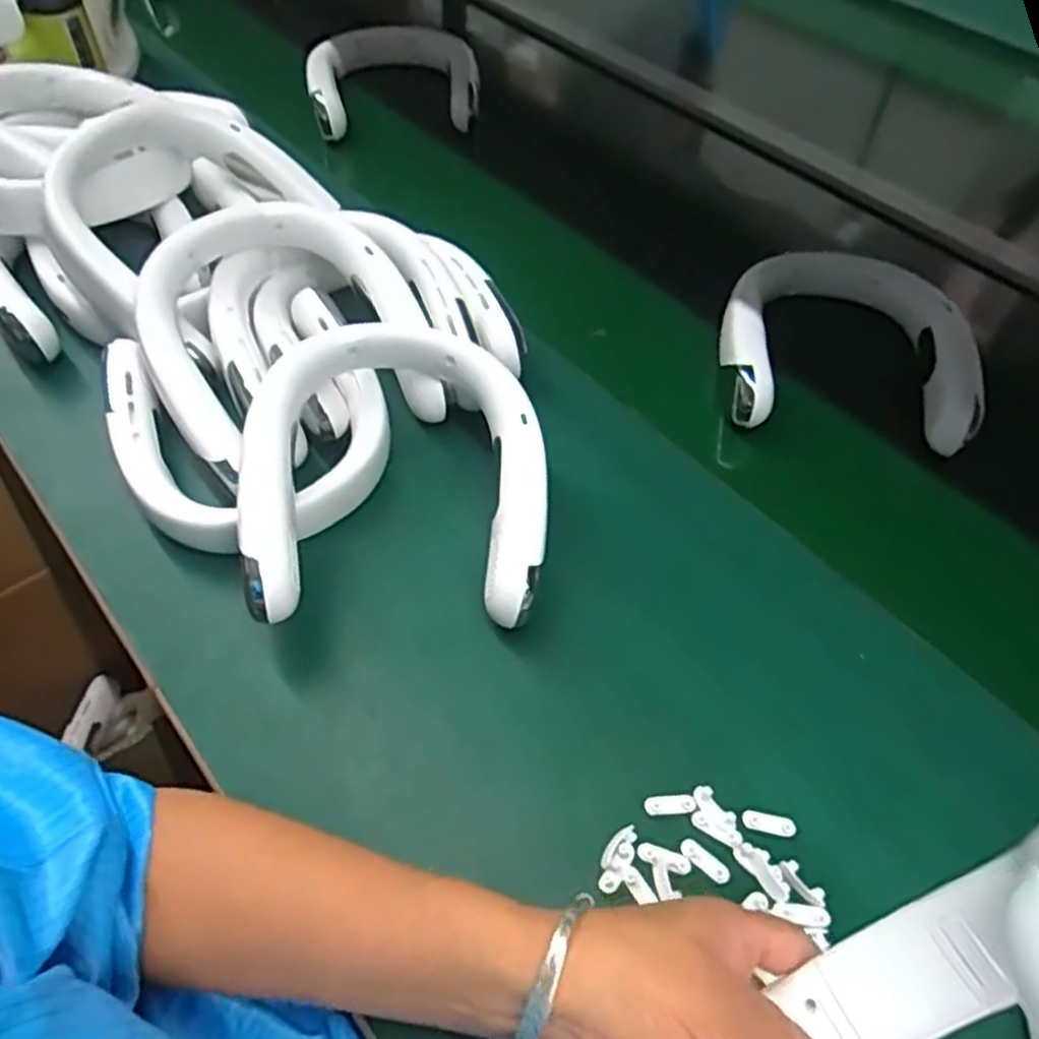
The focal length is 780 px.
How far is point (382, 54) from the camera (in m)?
0.846
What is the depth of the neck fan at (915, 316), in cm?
62.3
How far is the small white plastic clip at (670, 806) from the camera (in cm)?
42.9
